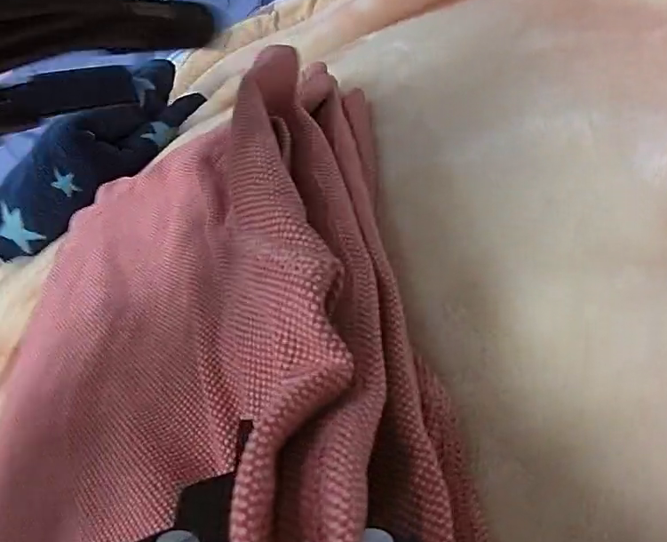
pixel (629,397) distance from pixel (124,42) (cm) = 16
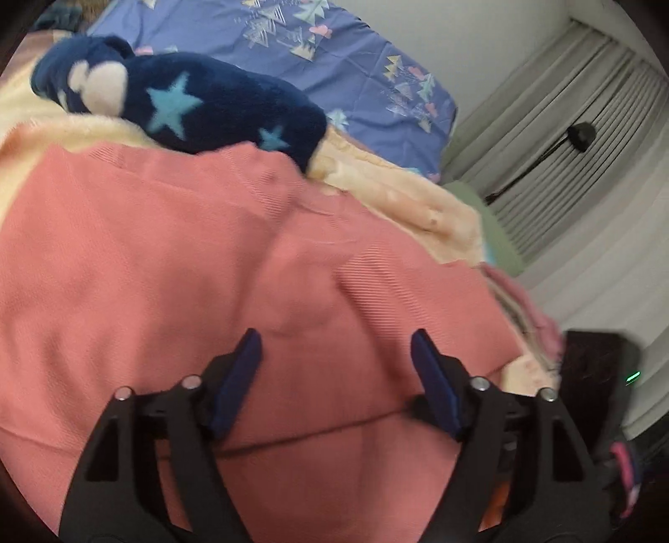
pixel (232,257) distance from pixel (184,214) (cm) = 4
